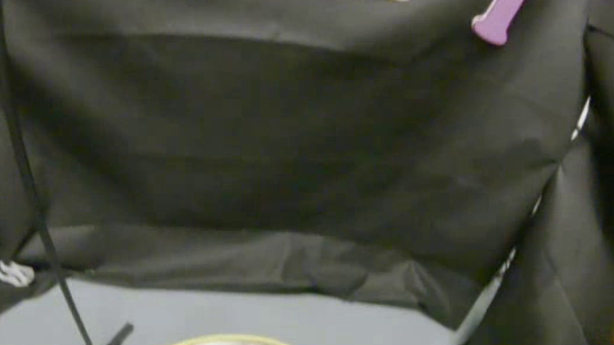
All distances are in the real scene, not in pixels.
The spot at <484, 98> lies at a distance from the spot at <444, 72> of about 12.8 cm.
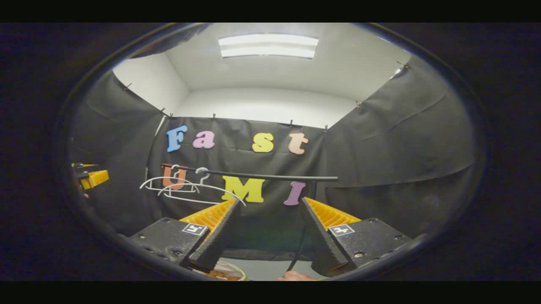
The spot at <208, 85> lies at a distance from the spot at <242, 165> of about 172.7 cm.
